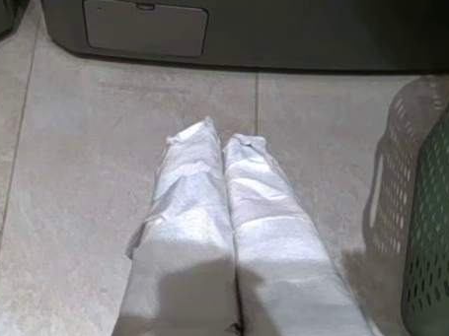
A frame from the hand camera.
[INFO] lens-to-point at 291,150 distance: 0.956 m
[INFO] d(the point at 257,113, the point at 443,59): 0.282 m
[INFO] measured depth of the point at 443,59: 0.979 m
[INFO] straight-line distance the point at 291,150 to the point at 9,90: 0.430 m
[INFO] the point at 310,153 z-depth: 0.958 m
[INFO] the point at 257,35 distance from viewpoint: 0.895 m
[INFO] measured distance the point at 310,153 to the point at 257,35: 0.191 m
